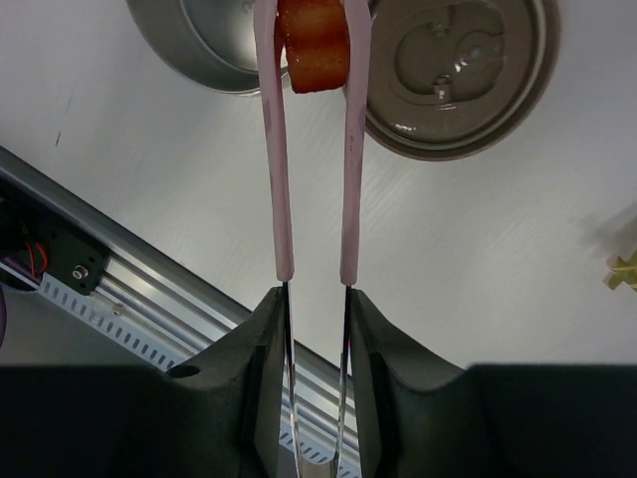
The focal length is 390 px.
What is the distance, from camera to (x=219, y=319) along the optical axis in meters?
0.38

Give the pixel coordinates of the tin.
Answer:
[194, 40]

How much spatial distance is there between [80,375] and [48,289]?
1.517 ft

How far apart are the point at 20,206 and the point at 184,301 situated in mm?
167

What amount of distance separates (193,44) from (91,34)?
0.09m

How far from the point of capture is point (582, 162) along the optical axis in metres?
0.24

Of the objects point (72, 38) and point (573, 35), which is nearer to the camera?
point (573, 35)

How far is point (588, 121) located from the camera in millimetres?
227

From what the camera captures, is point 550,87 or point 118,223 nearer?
point 550,87

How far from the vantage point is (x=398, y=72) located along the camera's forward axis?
0.23 m

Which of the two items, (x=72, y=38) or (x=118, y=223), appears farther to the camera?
(x=118, y=223)

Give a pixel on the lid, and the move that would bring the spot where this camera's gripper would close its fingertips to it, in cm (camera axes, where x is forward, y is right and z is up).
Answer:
(458, 70), offset (7.6, 8.1, 12.0)

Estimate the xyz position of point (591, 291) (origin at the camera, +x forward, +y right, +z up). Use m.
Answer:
(0.280, 0.196, -0.035)

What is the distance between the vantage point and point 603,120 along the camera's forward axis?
22.5 centimetres

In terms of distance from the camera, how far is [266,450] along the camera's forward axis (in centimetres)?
8.2

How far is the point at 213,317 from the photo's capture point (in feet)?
1.24

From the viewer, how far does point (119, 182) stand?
322 millimetres

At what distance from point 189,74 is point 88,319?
32.5 centimetres

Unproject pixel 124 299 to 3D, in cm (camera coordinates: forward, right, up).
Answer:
(39.1, -19.9, -5.6)
